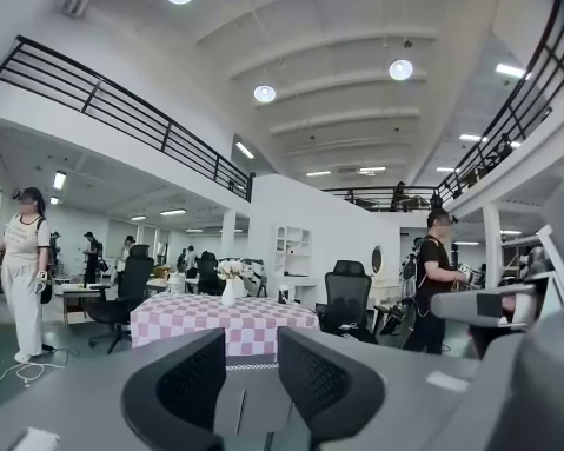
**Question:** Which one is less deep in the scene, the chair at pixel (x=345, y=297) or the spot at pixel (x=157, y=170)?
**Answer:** chair at pixel (x=345, y=297)

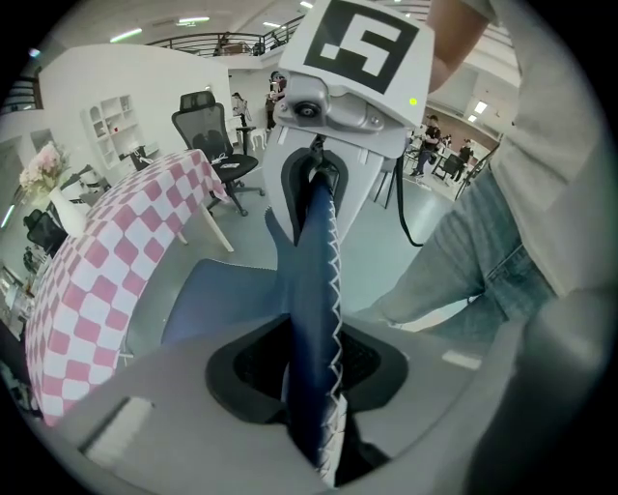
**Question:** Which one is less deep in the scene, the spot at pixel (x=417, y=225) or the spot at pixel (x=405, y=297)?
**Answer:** spot at pixel (x=405, y=297)

